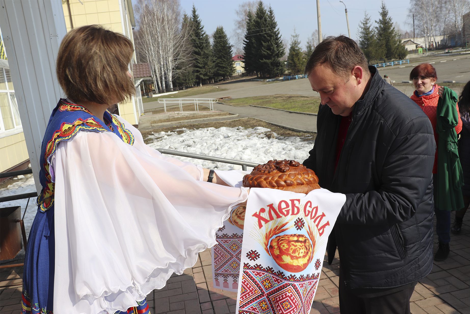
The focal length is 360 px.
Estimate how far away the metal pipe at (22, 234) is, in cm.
386.7
